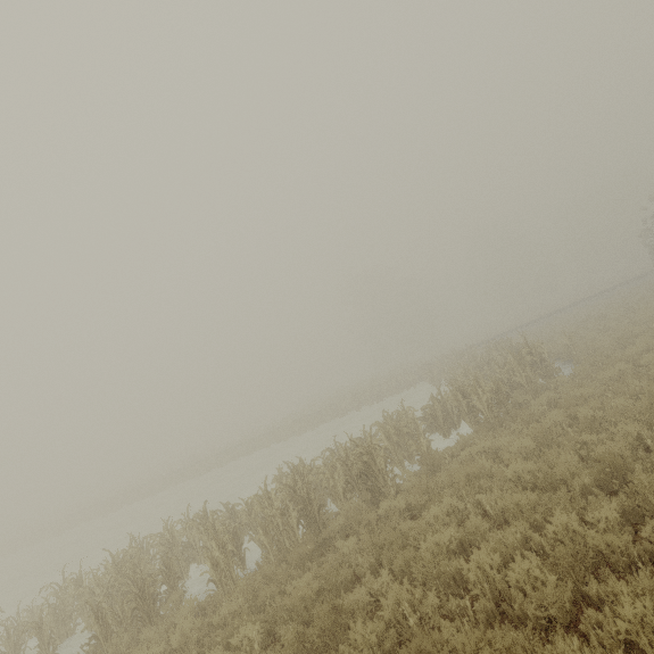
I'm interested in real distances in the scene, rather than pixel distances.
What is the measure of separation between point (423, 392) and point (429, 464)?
18.2 m

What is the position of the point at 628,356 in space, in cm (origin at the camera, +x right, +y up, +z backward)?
(981, -99, -1198)

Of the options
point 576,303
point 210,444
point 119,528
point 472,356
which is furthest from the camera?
point 210,444

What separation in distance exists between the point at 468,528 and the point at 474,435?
5724mm

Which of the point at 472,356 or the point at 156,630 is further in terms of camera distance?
the point at 472,356

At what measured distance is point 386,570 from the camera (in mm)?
6189

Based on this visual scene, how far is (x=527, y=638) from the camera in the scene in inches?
162

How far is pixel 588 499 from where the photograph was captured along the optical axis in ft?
20.2

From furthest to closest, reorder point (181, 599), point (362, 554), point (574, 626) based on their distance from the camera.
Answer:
point (181, 599), point (362, 554), point (574, 626)

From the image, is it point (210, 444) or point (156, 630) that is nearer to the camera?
point (156, 630)

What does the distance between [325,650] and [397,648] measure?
4.19 feet

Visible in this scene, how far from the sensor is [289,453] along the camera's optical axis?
28648 mm

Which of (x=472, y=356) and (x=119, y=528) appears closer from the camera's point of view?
(x=472, y=356)

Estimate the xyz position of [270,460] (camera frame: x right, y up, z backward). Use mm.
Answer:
(-4646, -10866, -29454)

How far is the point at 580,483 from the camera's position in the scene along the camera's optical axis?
6509mm

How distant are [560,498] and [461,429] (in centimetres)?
815

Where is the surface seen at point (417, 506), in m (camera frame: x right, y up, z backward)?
(2.07, -4.13, -8.34)

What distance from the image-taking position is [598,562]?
16.2 ft

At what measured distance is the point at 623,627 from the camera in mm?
3482
